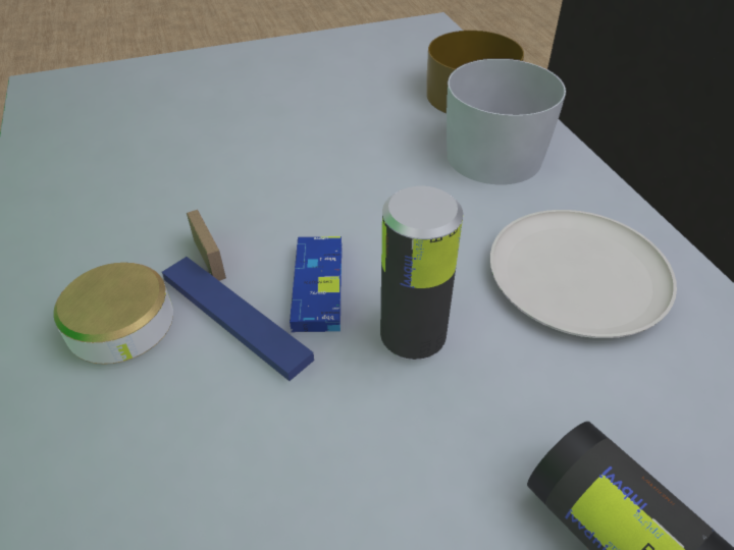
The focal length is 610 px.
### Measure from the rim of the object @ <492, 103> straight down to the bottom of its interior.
~8 cm

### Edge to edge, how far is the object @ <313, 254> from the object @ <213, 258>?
~6 cm

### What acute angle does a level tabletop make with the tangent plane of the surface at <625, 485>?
~3 deg

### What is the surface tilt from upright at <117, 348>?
~0 deg

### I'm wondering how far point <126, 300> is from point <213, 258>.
~8 cm

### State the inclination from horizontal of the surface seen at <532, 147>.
~85 deg

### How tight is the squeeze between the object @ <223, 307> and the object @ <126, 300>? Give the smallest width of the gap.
~1 cm

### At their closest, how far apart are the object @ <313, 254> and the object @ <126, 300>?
~10 cm

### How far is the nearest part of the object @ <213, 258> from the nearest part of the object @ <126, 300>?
~4 cm

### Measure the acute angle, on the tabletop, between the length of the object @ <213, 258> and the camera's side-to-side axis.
~62 deg

